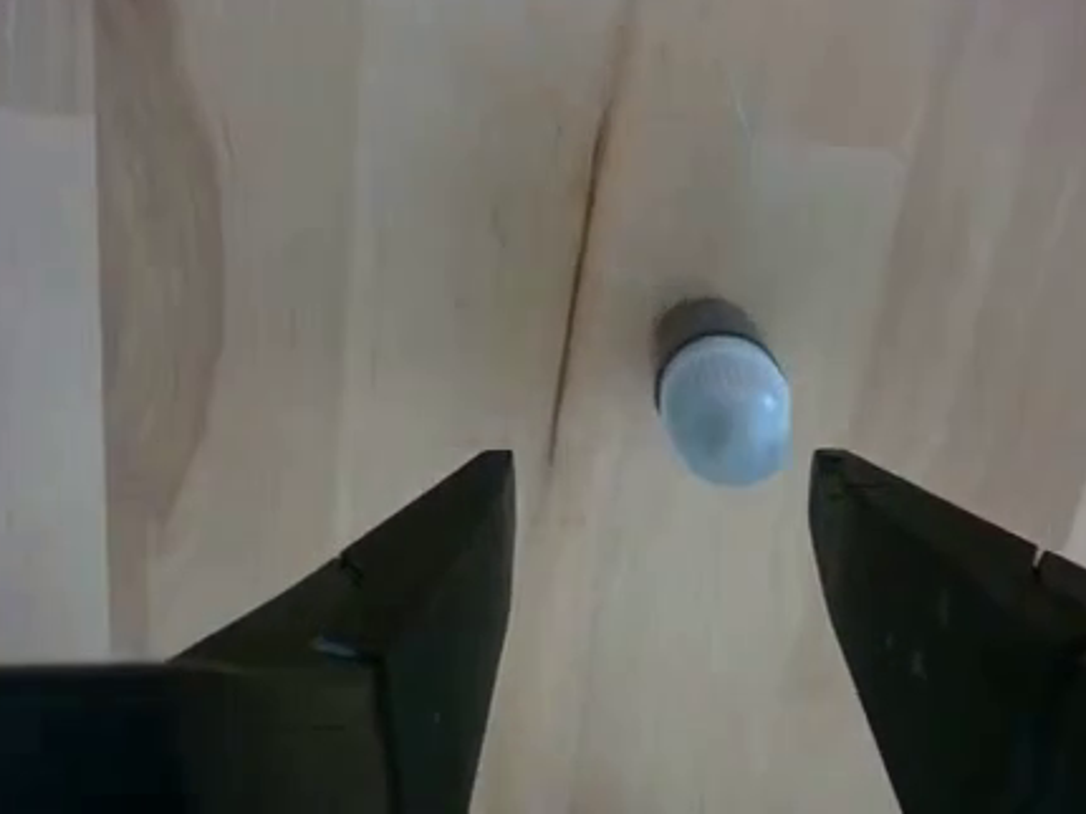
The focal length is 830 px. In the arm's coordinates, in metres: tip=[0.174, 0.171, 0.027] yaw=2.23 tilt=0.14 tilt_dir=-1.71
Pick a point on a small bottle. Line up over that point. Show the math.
Small bottle: pixel (721, 382)
Spot straight below the gripper: (682, 412)
Offset right in the picture ≈ 0.004 m
Offset up in the picture ≈ 0.016 m
Picture right, in the arm's axes = (cos(yaw), sin(yaw)) = (cos(2.23), sin(2.23)) = (-0.612, 0.790)
Picture up, in the arm's axes = (-sin(yaw), cos(yaw)) = (-0.790, -0.612)
Move = offset right * picture right + offset up * picture up = 0.004 * (-0.612, 0.790) + 0.016 * (-0.790, -0.612) = (-0.015, -0.007) m
Target = tip + move = (0.174, 0.171) + (-0.015, -0.007) = (0.159, 0.164) m
Length of the move = sqrt((-0.015)^2 + (-0.007)^2) = 0.017 m
Lined up before moving (within 0.02 m)? 0.017 < 0.02, so yes
